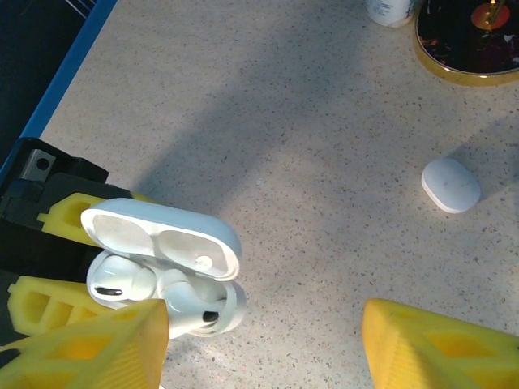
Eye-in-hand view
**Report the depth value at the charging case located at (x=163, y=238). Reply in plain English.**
About 10.7 centimetres from the camera.

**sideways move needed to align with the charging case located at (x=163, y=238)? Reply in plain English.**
Probably 3.4 centimetres left.

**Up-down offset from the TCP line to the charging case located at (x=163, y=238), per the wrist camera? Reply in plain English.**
Move 1.2 centimetres up.

